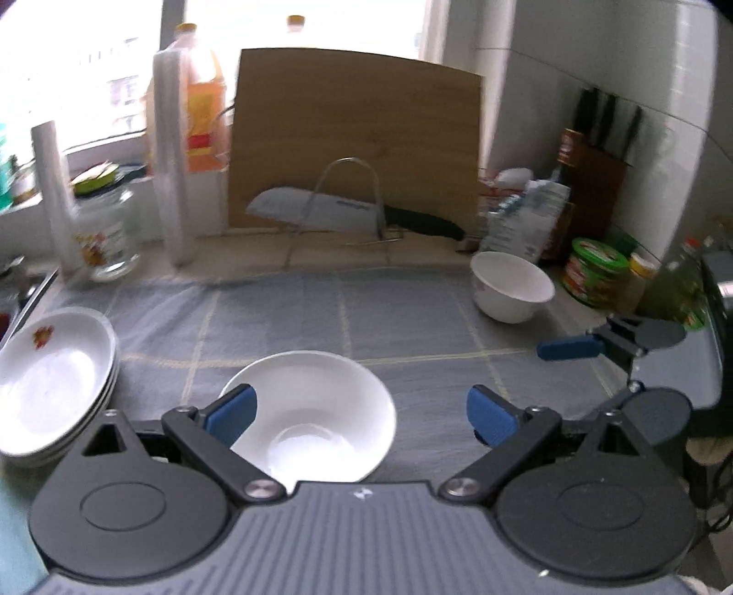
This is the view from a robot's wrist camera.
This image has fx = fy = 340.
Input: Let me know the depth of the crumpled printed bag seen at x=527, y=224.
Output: 19.1 inches
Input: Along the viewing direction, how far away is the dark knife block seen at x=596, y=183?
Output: 18.2 inches
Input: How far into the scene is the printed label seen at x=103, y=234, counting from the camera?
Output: 14.0 inches
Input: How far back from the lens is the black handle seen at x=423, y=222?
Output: 17.9 inches
